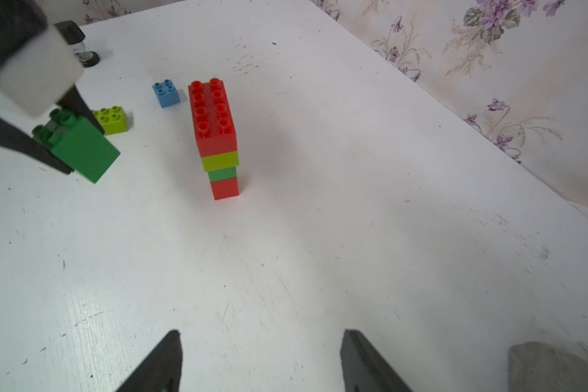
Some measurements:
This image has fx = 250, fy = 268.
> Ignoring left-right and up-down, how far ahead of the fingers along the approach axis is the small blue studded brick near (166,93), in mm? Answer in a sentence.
Ignoring sideways offset, the small blue studded brick near (166,93) is ahead of the fingertips along the gripper's axis by 365 millimeters.
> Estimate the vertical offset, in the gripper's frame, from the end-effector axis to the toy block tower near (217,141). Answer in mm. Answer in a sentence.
The up/down offset of the toy block tower near (217,141) from the tool axis, in gripper coordinates, is 35 millimeters up.
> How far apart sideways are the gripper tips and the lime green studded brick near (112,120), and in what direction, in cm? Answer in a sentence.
In the left-right direction, the lime green studded brick near (112,120) is displaced from the claw by 21.7 centimeters to the left.
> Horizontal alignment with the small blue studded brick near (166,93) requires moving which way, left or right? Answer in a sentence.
In this image, the small blue studded brick near (166,93) sits on the gripper's left.
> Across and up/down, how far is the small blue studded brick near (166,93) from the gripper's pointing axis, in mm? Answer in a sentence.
The in-plane displacement from the gripper axis to the small blue studded brick near (166,93) amounts to 150 millimeters to the left and 50 millimeters up.
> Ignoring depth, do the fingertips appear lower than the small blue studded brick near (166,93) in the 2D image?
Yes.
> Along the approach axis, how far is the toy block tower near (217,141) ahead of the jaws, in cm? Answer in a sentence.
Counting only the direction the gripper points, the toy block tower near (217,141) is ahead of the jaw tips by 14.6 centimeters.
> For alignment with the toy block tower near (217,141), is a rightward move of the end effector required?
no
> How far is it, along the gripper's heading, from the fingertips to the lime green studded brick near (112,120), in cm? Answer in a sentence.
The gripper's remaining advance to be level with the lime green studded brick near (112,120) is 31.2 centimeters.
